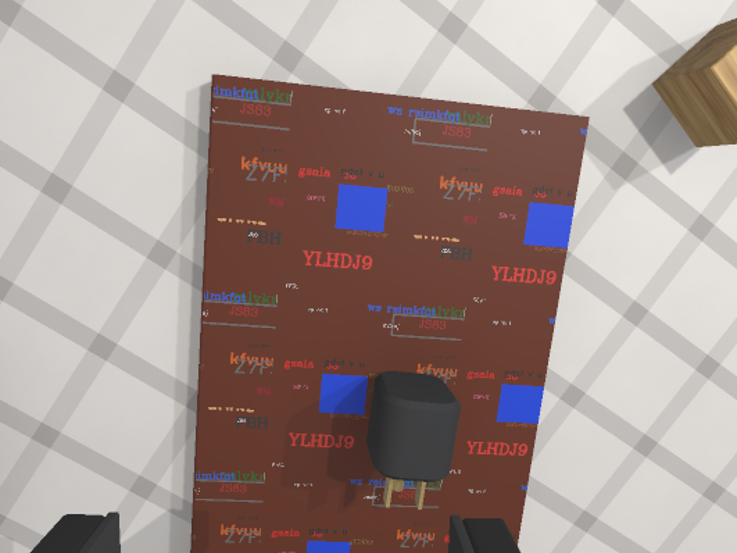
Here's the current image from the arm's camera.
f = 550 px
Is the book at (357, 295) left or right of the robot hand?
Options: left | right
right
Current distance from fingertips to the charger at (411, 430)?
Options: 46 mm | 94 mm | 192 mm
94 mm
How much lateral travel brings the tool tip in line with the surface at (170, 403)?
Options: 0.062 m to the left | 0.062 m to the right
0.062 m to the left
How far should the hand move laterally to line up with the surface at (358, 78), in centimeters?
1.8 cm to the right.
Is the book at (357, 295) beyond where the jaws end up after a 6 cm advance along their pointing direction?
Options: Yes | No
Yes
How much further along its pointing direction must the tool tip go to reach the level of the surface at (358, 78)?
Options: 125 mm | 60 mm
125 mm
